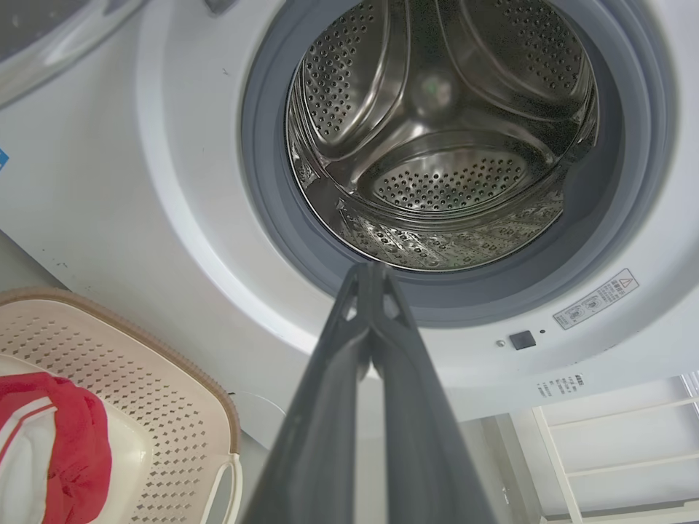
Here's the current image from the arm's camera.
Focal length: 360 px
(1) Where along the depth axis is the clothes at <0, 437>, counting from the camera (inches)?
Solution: 11.5 inches
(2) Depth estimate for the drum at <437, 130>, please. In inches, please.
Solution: 25.6 inches
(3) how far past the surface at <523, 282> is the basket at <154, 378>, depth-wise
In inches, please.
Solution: 3.4 inches
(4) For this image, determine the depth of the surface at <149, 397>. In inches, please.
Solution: 18.2 inches
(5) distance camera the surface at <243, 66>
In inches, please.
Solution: 11.3 inches
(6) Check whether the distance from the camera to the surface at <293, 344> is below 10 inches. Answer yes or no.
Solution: no
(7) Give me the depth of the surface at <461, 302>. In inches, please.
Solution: 15.1 inches
